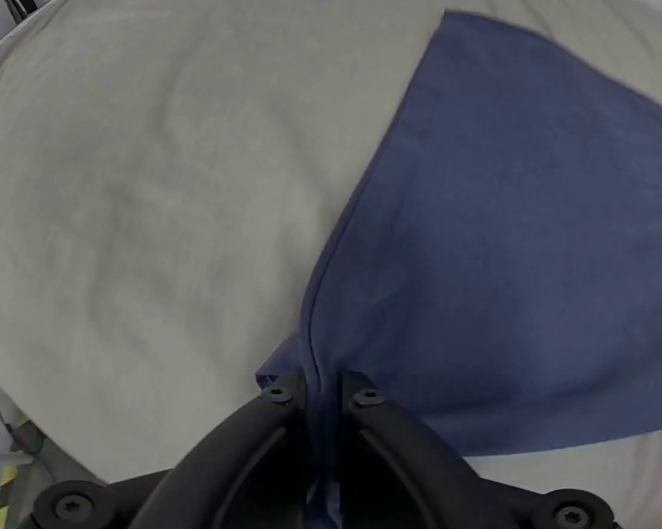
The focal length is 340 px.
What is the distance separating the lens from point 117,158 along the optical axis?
0.19m

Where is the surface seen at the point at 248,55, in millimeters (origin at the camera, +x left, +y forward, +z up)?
(67, 234, 167)

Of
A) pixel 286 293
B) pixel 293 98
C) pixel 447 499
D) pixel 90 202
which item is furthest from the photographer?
pixel 293 98

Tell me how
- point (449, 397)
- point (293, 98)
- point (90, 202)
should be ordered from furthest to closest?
point (293, 98), point (90, 202), point (449, 397)

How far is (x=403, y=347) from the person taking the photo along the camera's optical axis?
14.2cm

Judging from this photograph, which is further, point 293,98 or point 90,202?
point 293,98

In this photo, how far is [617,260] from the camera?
15.8cm

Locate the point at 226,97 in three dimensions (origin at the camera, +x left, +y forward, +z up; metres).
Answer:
(0.074, 0.212, 0.116)

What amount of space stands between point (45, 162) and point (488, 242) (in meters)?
0.31

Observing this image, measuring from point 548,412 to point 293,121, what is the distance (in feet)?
0.71

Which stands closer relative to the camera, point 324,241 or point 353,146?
point 324,241

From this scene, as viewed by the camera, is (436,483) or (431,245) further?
(431,245)

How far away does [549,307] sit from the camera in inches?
5.85

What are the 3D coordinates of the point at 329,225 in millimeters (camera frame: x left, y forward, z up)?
(1, 169, 19)

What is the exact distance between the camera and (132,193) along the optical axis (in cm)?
17.9

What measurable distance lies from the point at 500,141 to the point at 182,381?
0.736 ft

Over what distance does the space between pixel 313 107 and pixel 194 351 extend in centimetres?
16.3

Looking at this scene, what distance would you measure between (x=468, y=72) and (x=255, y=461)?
0.902 feet

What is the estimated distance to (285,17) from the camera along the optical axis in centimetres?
26.1

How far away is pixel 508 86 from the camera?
0.21 m

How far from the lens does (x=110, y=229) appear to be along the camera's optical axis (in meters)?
0.17

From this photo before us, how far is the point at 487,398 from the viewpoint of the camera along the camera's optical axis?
135mm

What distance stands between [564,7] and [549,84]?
0.28 meters
